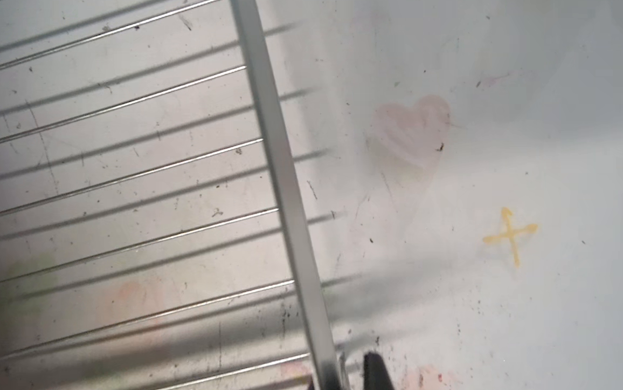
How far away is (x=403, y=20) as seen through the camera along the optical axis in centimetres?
17.0

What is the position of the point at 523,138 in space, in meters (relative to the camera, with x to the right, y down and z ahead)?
(0.103, -0.025, 0.165)

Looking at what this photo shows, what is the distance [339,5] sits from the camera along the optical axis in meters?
0.174

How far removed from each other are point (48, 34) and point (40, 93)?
0.097 feet

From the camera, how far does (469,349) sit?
179 millimetres

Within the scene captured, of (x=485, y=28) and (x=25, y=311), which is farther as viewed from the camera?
(x=25, y=311)

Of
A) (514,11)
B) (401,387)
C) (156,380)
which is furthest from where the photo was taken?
(156,380)

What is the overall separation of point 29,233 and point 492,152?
0.805 feet

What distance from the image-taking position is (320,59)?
17.8cm

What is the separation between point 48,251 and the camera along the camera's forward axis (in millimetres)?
212

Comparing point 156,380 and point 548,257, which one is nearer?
point 548,257

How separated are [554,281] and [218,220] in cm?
16.8

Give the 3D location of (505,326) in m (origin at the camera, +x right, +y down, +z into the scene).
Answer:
(0.095, 0.060, 0.175)

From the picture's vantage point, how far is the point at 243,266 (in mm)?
194

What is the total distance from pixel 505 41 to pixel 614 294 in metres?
0.124

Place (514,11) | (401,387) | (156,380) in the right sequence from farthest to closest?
(156,380)
(401,387)
(514,11)

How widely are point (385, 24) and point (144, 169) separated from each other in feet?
0.466

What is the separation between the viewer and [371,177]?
0.179 m

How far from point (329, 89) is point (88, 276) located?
15.8 cm

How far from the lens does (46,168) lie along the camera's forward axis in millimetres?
208

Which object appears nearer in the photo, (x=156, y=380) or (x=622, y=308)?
(x=622, y=308)

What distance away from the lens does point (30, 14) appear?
0.202 metres

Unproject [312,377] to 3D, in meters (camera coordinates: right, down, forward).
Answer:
(0.002, 0.086, 0.193)
